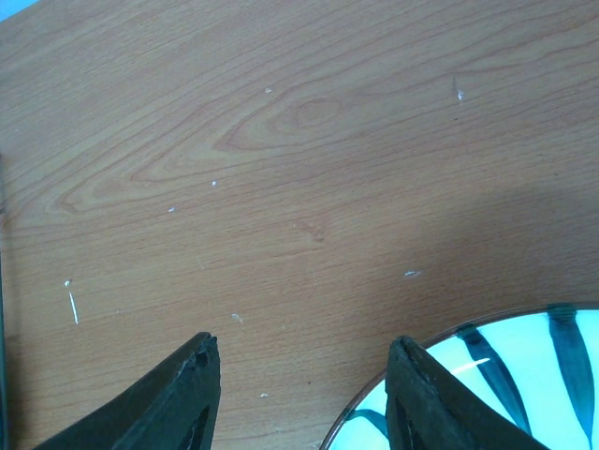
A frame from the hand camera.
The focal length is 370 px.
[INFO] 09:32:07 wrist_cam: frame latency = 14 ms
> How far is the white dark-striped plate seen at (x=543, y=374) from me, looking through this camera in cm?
approx. 12.4 cm
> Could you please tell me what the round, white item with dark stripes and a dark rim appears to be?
A striped plate or dish.
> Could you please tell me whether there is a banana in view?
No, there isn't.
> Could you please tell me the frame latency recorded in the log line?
The recorded frame latency is 14 ms.
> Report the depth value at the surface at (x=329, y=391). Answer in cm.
approx. 19.5 cm
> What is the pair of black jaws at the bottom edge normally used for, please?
They are normally used for gripping and picking up objects.
